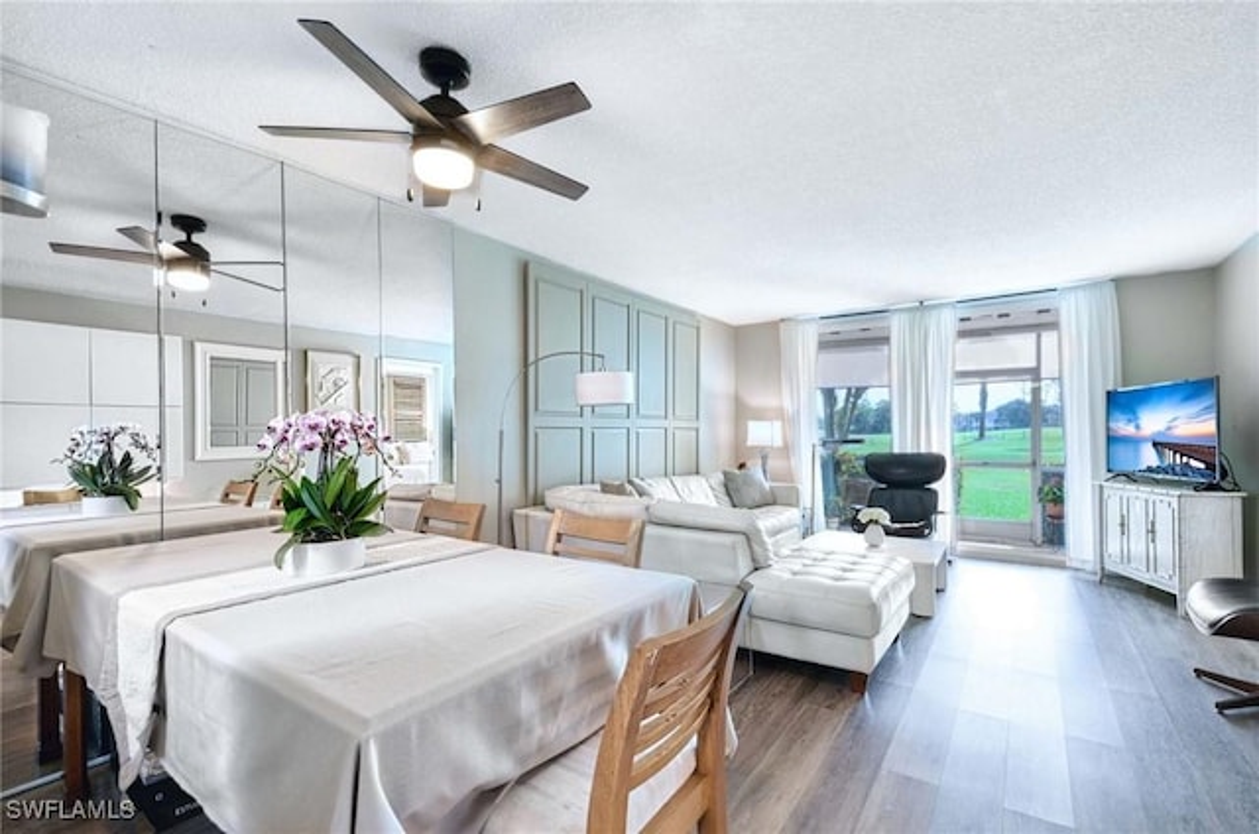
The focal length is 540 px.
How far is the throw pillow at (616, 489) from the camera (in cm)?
400.0
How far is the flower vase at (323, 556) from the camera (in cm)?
154.2
